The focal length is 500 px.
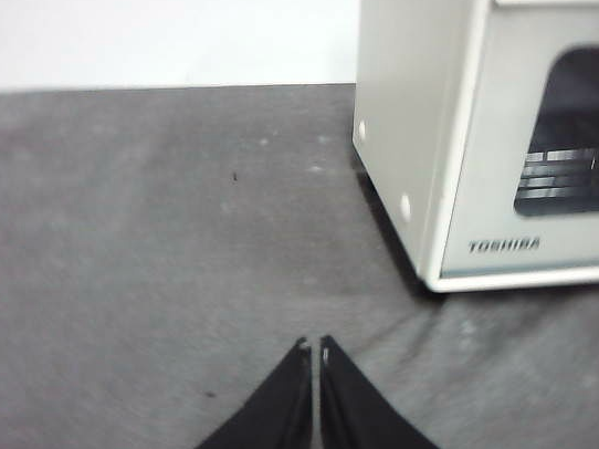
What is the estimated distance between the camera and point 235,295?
0.316m

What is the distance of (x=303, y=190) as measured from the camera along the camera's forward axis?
435 mm

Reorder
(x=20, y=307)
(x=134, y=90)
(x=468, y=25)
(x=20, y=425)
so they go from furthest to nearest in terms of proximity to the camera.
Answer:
(x=134, y=90) → (x=20, y=307) → (x=20, y=425) → (x=468, y=25)

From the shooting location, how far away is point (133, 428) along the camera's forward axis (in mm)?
235

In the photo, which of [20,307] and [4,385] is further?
[20,307]

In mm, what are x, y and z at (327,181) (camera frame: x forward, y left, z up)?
(450, -25, 38)

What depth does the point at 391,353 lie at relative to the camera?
0.274 metres

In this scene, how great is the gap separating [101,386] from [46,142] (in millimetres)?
343

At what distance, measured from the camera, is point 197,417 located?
0.240 m

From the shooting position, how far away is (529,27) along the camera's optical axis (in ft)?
0.673

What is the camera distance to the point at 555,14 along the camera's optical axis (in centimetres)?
20.3

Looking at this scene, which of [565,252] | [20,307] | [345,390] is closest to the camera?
[345,390]

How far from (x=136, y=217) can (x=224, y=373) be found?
0.588 feet

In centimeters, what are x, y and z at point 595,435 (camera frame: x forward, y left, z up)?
(23.0, -13.9, -9.9)

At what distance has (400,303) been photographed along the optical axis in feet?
1.016

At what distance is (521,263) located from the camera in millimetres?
276

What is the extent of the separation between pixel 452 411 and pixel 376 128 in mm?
203

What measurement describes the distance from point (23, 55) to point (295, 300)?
0.542 meters

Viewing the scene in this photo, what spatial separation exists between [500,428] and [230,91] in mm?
544

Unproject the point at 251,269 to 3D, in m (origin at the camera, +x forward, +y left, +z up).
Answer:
(0.339, 0.032, -0.030)

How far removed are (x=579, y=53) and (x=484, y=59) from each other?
0.043 m

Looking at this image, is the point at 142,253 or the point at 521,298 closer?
the point at 521,298

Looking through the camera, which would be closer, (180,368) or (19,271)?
(180,368)
